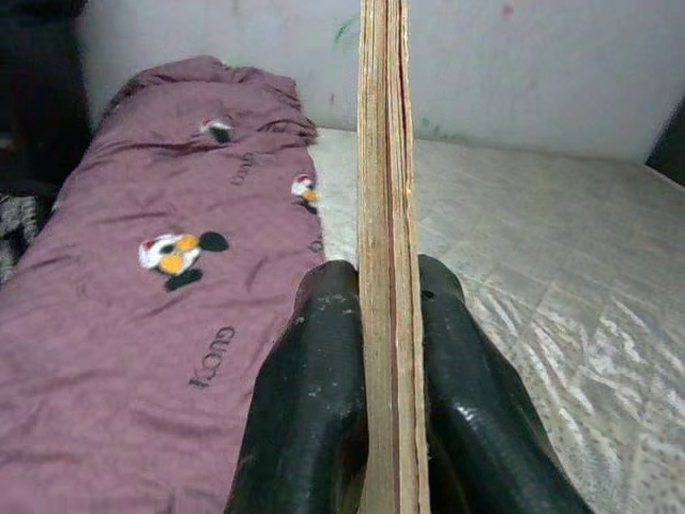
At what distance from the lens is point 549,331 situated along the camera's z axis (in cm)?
70.0

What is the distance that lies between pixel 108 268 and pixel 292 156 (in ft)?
1.644

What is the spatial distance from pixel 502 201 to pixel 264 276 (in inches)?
26.91

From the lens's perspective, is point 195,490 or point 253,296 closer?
point 195,490

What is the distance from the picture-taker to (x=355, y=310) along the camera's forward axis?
0.074m

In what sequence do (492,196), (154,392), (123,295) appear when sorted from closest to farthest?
(154,392) < (123,295) < (492,196)

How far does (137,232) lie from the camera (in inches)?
27.84

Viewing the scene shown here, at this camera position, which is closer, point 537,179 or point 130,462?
point 130,462

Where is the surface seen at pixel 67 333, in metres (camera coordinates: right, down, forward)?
(-0.338, 0.092, 0.526)

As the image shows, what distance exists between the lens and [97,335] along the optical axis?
20.88 inches

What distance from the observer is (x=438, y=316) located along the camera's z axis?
0.074 m

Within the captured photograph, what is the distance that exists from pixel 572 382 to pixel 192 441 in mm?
509

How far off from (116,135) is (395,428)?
3.341ft

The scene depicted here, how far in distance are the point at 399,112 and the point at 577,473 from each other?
559 mm

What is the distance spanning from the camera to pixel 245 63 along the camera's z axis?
1.183m

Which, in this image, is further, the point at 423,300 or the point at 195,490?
the point at 195,490

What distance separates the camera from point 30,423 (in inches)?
16.82

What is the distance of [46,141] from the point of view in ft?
3.199

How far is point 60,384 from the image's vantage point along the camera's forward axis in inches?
18.31

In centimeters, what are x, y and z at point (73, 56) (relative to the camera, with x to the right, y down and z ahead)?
(-67.0, -49.6, 106.5)

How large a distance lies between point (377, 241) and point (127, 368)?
1.666 feet

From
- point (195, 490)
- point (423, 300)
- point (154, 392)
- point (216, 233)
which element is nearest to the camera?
point (423, 300)

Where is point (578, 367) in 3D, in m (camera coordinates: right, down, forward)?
(0.345, 0.163, 0.642)
